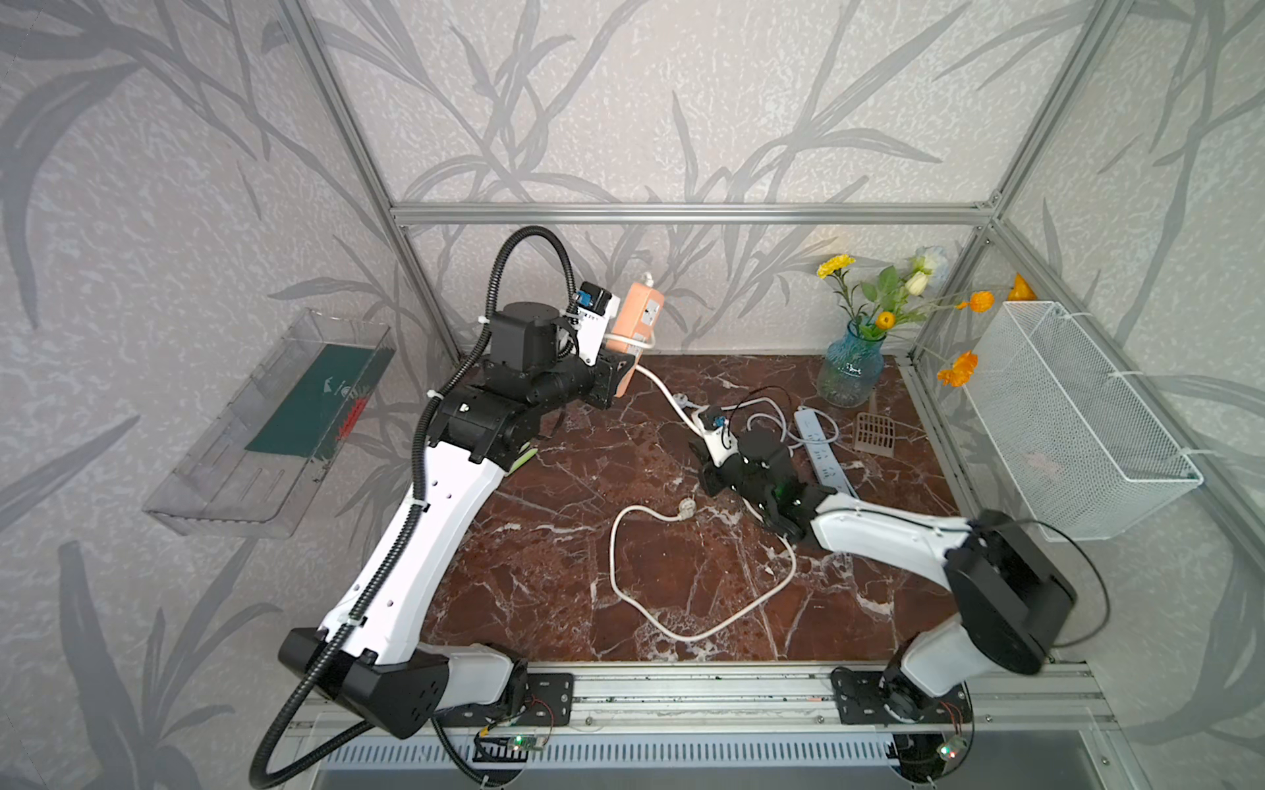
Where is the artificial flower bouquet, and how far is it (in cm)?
(877, 309), 102.3 cm
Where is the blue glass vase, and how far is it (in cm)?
(850, 371), 104.8 cm
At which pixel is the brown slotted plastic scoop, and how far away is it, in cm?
(874, 432), 105.1 cm
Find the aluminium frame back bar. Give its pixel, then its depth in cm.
(597, 214), 136.8 cm
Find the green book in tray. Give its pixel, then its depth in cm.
(315, 417), 68.1 cm
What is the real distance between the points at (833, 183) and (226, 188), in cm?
95.9
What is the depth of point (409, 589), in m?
0.399
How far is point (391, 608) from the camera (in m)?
0.392
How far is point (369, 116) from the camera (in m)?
0.832
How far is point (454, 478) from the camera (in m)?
0.435
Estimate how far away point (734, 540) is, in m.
0.921
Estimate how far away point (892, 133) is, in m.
0.869
